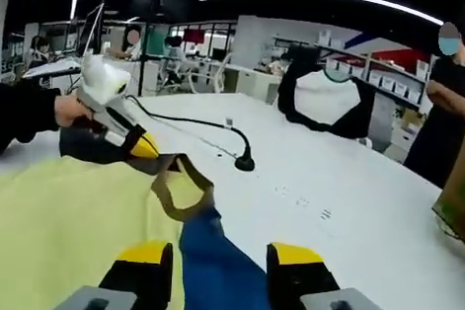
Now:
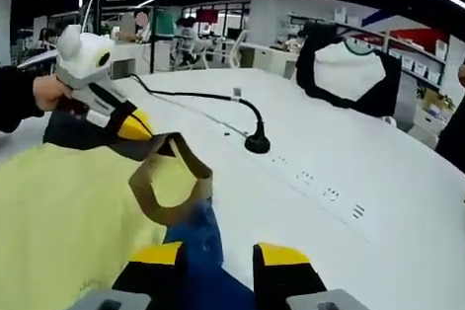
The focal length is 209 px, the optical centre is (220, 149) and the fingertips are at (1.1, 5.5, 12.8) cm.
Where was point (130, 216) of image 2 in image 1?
[148, 221]
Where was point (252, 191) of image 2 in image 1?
[242, 198]
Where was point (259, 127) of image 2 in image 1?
[246, 151]
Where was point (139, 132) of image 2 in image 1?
[148, 151]
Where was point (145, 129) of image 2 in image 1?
[153, 149]
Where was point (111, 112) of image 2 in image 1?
[126, 133]
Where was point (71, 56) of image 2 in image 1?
[95, 83]
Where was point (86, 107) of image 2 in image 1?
[104, 127]
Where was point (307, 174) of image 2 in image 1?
[284, 187]
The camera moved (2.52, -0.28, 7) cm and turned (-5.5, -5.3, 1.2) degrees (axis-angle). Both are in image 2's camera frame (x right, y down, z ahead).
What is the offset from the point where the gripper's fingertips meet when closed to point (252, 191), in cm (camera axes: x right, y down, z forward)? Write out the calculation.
Same point in image 1: (242, 198)
Lens distortion: too large to triangulate
Depth by eye ≈ 22.0 cm
Right of the camera = (x − centre x) × depth ÷ focal length = (252 − 220) × 22.0 ÷ 209 = 3.4 cm
Down from the camera = (y − centre y) × depth ÷ focal length = (191 − 149) × 22.0 ÷ 209 = 4.4 cm
Offset = (right, down, depth) − fingertips = (3.4, 4.4, 22.0) − (1.1, 5.5, 12.8) = (2.3, -1.1, 9.2) cm
Between the fingers? no
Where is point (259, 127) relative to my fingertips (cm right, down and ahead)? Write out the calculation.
Same point in image 1: (246, 151)
Lens distortion: small
Without the rotation = (246, 151) rotated by (5.5, 5.3, -1.2) degrees = (266, 130)
Shift in x = 266 − 259 = 7 px, too small to triangulate
Depth by eye ≈ 27.9 cm
Right of the camera = (x − centre x) × depth ÷ focal length = (259 − 220) × 27.9 ÷ 209 = 5.2 cm
Down from the camera = (y − centre y) × depth ÷ focal length = (127 − 149) × 27.9 ÷ 209 = -2.9 cm
Offset = (right, down, depth) − fingertips = (5.2, -2.9, 27.9) − (1.1, 5.5, 12.8) = (4.1, -8.4, 15.1) cm
Between the fingers? no
